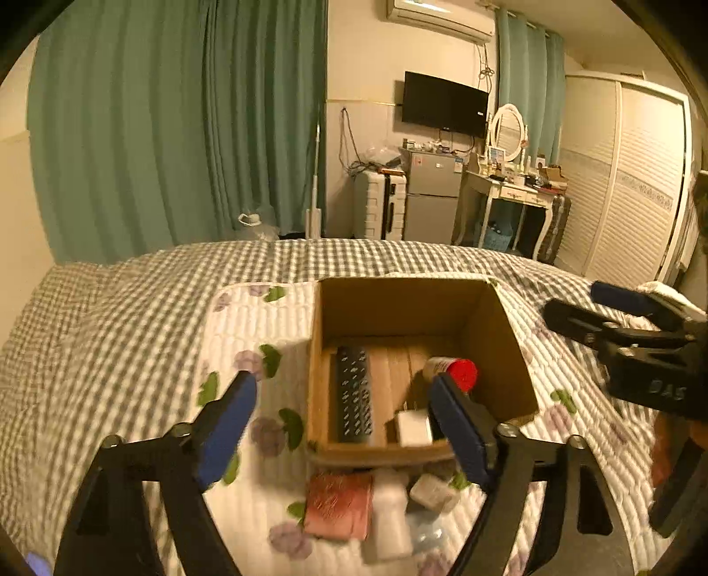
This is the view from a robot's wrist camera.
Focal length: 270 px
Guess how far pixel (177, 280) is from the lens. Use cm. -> I'd say 39.6 centimeters.
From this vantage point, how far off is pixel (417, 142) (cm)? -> Depth: 179.4 centimeters.
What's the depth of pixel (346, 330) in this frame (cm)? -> The camera is 37.2 centimeters from pixel (346, 330).
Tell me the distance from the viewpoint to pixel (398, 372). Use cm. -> 34.7 centimeters.
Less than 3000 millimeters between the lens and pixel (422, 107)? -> yes
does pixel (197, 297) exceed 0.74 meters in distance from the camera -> no
